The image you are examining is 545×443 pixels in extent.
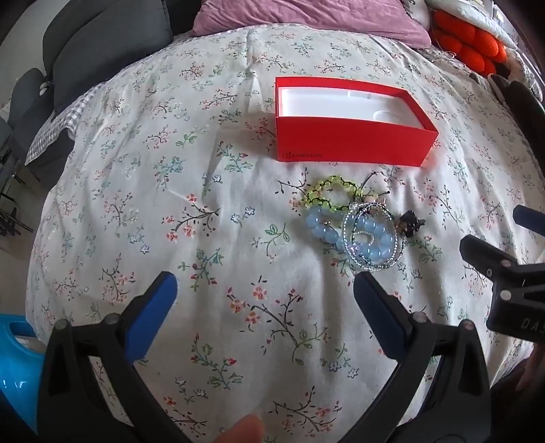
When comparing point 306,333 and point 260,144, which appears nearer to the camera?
point 306,333

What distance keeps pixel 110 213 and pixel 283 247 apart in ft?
0.69

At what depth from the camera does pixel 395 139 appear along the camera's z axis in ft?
0.56

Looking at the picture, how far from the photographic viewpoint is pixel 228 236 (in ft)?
0.60

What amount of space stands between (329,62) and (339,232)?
330 mm

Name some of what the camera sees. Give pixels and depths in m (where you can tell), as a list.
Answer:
- small dark clip (410, 225): 0.164 m
- green bead bracelet (327, 194)
- open red box (351, 143): 0.186 m
- pale blue bead bracelet (320, 227)

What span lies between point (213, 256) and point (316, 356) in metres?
0.12

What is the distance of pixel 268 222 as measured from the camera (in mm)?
186

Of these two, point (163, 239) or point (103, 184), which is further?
point (103, 184)

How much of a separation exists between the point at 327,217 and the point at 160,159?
0.678 feet

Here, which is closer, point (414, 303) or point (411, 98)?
point (414, 303)

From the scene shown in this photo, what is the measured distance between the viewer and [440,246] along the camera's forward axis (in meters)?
0.15

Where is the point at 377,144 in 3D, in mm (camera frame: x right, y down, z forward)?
(115, -71, 181)

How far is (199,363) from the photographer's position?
0.13 m

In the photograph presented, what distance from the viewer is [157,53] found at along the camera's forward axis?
0.50 metres

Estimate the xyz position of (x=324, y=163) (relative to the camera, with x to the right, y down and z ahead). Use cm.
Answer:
(6.3, -5.3, 20.9)

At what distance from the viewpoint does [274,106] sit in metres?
0.27

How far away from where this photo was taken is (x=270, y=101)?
0.27 m
